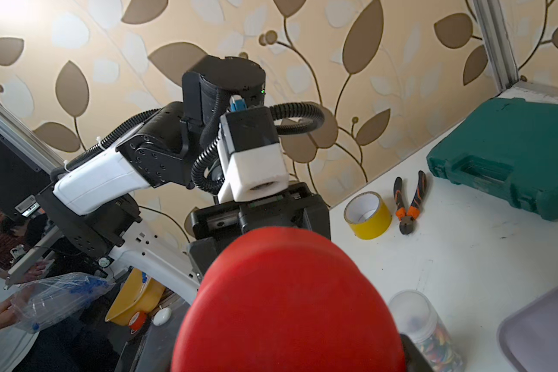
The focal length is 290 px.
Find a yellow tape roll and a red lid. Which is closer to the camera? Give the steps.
Yellow tape roll: pixel (366, 210), depth ~ 65.2 cm
Red lid: pixel (288, 361), depth ~ 7.4 cm
Comparison: 7.4 < 65.2
Closer: red lid
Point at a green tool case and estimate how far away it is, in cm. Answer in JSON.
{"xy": [536, 154], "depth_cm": 44.7}
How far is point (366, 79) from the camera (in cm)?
70.1
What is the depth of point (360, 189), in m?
0.83
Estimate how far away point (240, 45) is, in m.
0.66
